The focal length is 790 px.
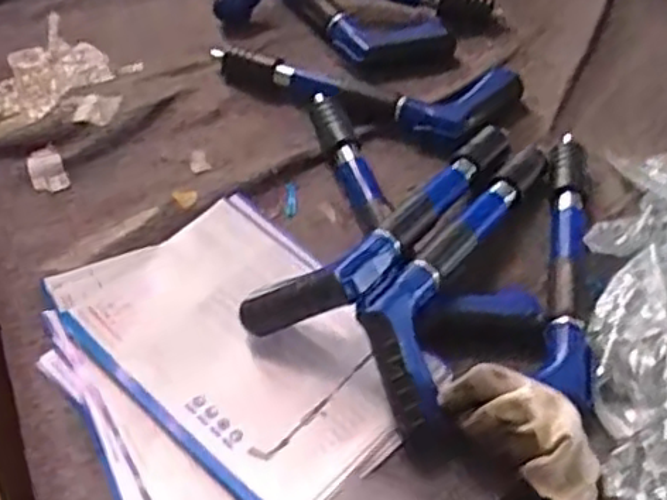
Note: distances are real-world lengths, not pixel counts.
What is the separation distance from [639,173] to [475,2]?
280 mm

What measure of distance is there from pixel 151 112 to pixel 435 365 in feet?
1.34

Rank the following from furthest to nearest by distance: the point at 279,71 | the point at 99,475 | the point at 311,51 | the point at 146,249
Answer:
the point at 311,51 > the point at 279,71 > the point at 146,249 > the point at 99,475

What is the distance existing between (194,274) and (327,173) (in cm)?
16.8

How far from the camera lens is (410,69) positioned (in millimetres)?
867

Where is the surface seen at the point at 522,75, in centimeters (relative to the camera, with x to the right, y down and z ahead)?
(20.4, -18.9, 85.8)

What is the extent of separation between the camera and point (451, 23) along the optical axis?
0.88 m

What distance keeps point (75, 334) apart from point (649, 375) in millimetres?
461

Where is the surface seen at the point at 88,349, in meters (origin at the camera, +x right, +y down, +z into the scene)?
(-0.203, 0.082, 0.653)

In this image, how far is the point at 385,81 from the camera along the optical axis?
2.809 feet

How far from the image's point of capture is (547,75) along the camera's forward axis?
860 mm

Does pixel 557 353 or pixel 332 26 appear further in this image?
pixel 332 26

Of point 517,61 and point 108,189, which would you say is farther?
point 517,61

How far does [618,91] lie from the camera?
2.788ft

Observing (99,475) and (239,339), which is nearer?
(99,475)

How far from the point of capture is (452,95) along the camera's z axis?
2.759ft

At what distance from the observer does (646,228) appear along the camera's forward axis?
707 mm

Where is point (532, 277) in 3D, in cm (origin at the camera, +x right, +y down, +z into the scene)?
(17.6, 2.4, 70.5)

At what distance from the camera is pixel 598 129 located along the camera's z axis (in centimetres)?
81.6

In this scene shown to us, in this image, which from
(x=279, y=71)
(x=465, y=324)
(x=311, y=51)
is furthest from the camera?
(x=311, y=51)

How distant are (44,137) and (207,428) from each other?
1.227ft

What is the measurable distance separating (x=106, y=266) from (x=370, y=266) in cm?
25.3

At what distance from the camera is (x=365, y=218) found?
0.73 meters
